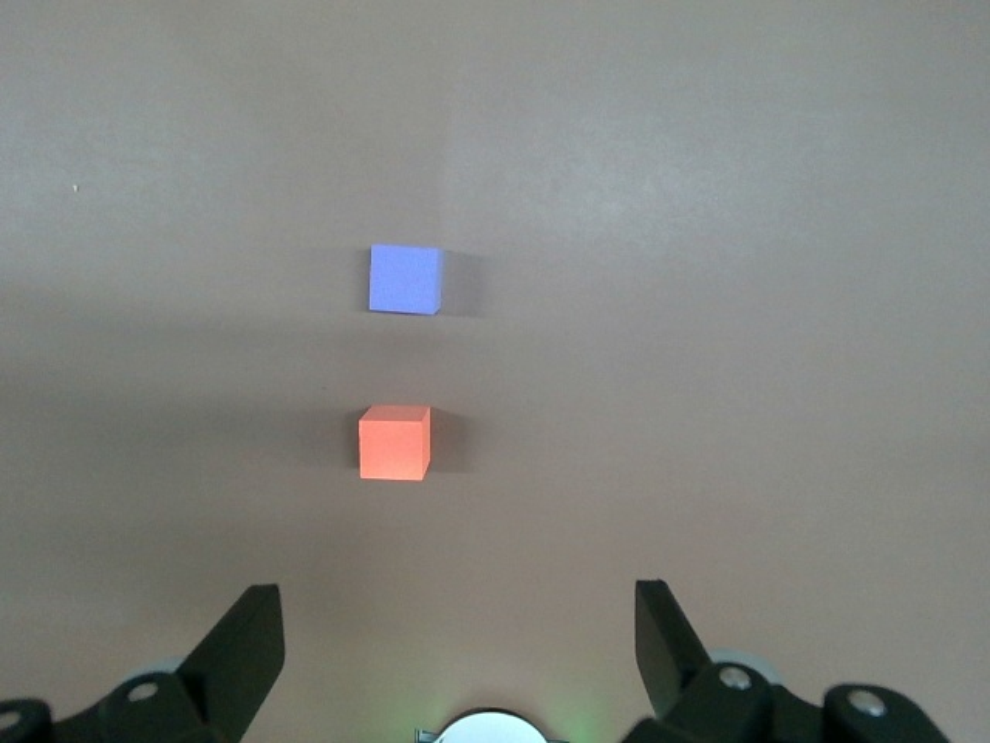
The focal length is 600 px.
Planning a pinch grasp on the blue block at (x=407, y=274): how wide is it?
a: 14.5 centimeters
b: 4.4 centimeters
c: 9.8 centimeters
d: 6.6 centimeters
d
What's the distance from my viewpoint to the blue block at (x=407, y=274)?
a: 54.8 centimeters
b: 31.8 centimeters
c: 18.5 centimeters
a
